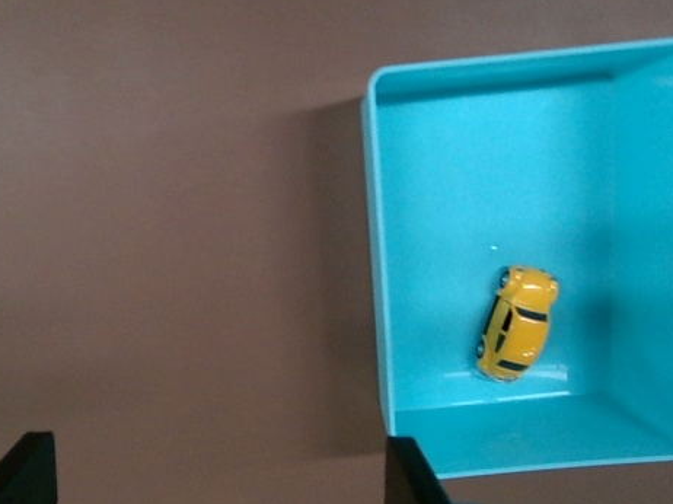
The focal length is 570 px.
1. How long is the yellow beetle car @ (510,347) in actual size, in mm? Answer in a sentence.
End to end, the yellow beetle car @ (510,347) spans about 106 millimetres.
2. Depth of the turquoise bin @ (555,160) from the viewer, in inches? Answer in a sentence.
From the lens, the turquoise bin @ (555,160) is about 19.8 inches away.
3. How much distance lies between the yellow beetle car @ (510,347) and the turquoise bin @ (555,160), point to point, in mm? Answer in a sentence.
The distance of the yellow beetle car @ (510,347) from the turquoise bin @ (555,160) is about 173 millimetres.
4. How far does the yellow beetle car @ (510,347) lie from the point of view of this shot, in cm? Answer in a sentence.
The yellow beetle car @ (510,347) appears at a camera distance of 50.7 centimetres.
